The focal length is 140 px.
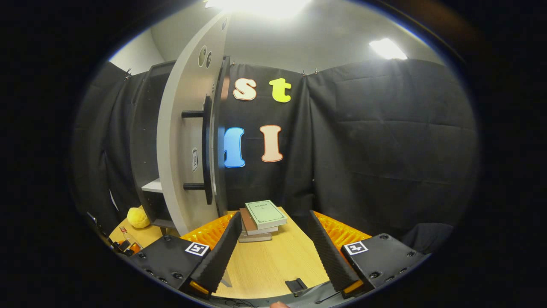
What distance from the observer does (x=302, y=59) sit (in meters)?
0.967

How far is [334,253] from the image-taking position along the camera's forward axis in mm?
62

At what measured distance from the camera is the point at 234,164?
83.5 cm

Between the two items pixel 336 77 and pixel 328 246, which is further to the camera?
pixel 336 77

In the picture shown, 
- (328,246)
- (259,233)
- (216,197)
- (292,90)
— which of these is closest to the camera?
(328,246)

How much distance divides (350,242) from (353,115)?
0.850m

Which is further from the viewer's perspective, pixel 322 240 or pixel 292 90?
pixel 292 90

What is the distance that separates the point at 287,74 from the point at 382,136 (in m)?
0.888

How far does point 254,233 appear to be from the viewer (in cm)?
55.1

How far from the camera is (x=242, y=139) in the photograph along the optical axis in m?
0.851

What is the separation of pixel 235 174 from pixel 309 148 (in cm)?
55.3

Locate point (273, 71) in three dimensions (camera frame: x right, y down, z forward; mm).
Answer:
(-8, -785, 899)

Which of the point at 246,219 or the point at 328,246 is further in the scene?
the point at 246,219

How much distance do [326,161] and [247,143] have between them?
1.790 feet

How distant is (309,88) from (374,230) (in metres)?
1.279

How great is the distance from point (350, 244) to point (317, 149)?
0.904 metres

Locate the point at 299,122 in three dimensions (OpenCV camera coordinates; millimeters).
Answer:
(181, -280, 947)

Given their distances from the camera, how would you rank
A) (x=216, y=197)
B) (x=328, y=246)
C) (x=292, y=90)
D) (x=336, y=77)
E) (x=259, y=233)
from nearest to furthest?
1. (x=328, y=246)
2. (x=216, y=197)
3. (x=259, y=233)
4. (x=336, y=77)
5. (x=292, y=90)

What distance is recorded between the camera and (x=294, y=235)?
598mm

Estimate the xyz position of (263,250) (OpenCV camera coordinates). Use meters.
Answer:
(-0.050, 0.469, 0.475)

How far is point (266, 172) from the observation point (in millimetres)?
927

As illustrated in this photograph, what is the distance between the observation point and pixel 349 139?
29.50 inches

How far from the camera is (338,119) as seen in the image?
0.790 meters
